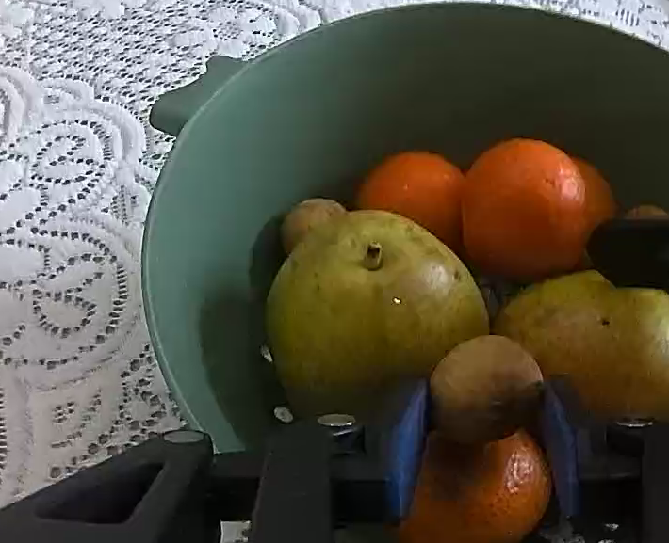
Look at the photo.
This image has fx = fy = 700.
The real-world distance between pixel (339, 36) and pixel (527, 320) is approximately 4.2 inches.
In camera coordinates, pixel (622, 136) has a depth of 9.2 inches.
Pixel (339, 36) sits 8.5 inches from the camera.
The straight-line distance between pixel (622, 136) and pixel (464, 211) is 3.1 inches.
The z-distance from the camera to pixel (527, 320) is 7.3 inches.
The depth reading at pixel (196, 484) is 3.7 inches.
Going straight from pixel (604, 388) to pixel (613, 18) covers 11.4 inches.
